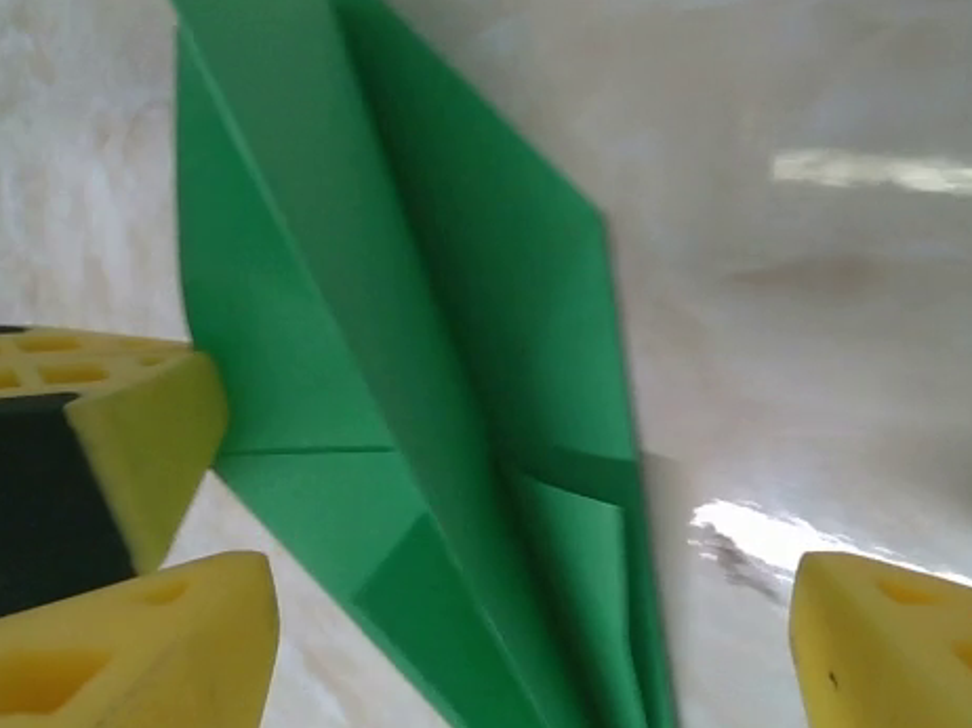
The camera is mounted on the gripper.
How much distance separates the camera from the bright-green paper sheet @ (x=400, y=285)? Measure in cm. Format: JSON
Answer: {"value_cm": 14.7}
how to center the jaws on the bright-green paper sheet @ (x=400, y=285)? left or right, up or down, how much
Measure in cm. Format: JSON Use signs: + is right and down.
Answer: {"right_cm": -2.3, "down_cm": -0.7}
